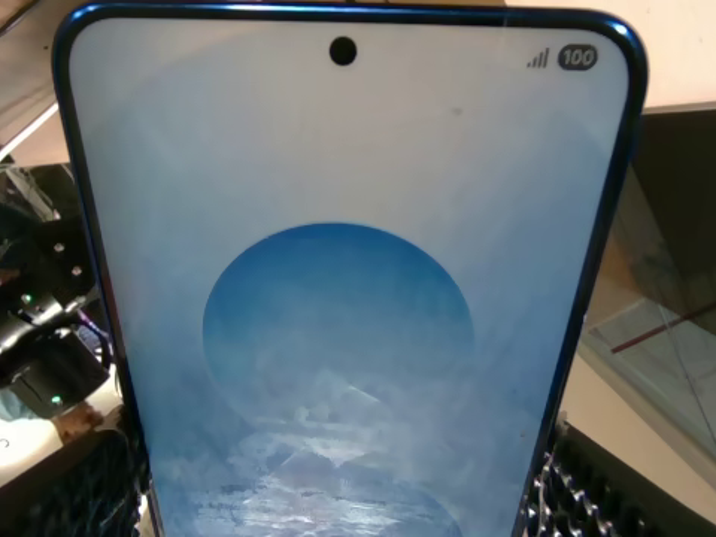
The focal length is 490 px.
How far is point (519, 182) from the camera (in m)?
0.069
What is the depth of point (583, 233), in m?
0.072
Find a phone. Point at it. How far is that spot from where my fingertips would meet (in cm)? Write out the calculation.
Where the fingertips would meet: at (338, 440), depth ~ 9.5 cm
Phone: at (351, 161), depth ~ 6.9 cm
Ahead = object depth - fingertip depth = 6.9 - 9.5 = -2.6 cm
Right of the fingertips ~ 0.2 cm
Down from the fingertips ~ -4.9 cm
Total distance = sqrt(ahead**2 + right**2 + down**2) = sqrt((-2.6)**2 + 0.2**2 + (-4.9)**2) = 5.6 cm
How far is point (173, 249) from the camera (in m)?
0.076
